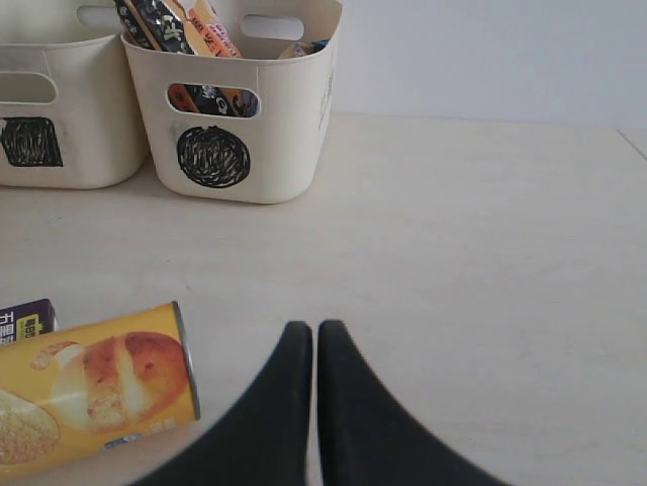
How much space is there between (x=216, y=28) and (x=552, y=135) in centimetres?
42.5

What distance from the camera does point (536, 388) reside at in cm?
32.3

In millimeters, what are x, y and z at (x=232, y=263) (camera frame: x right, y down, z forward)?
(-75, 35, 412)

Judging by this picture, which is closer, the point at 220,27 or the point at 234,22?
the point at 220,27

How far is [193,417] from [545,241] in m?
0.34

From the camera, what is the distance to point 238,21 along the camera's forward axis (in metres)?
0.61

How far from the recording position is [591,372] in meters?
0.34

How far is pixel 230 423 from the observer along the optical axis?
7.4 centimetres

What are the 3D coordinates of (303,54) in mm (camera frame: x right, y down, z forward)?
(-18, -164, 491)

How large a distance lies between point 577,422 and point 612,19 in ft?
1.56

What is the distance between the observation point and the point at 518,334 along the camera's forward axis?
35.9 cm

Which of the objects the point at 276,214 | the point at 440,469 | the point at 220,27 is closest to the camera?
the point at 440,469

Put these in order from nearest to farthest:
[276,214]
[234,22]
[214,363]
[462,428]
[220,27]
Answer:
[462,428] → [214,363] → [276,214] → [220,27] → [234,22]

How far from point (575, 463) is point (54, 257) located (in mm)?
397

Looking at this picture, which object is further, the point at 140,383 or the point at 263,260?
the point at 263,260

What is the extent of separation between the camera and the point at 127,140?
0.48 meters

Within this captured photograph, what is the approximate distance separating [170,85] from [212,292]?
175 millimetres

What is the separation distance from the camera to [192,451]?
0.07m

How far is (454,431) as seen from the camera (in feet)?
0.97

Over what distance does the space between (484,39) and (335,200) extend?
0.29 m

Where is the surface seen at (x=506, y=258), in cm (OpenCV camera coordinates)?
(15.8, 3.2, 42.9)

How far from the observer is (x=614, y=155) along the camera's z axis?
0.59 metres

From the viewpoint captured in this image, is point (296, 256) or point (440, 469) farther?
point (296, 256)
